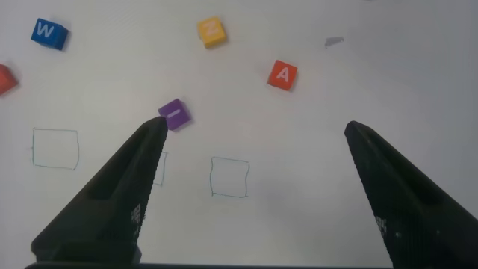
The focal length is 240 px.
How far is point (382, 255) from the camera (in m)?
0.325
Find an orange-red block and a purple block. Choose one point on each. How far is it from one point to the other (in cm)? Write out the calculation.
Orange-red block: pixel (281, 78), depth ≈ 31.3 cm
Purple block: pixel (173, 111), depth ≈ 30.5 cm
Difference in the image plane ≈ 14.4 cm
Depth difference = 31.3 − 30.5 = 0.8 cm
Distance = √(difference in the image plane² + depth difference²) = √(14.4² + 0.8²) = 14.4 cm
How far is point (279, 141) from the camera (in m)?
0.325
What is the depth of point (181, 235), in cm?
31.4
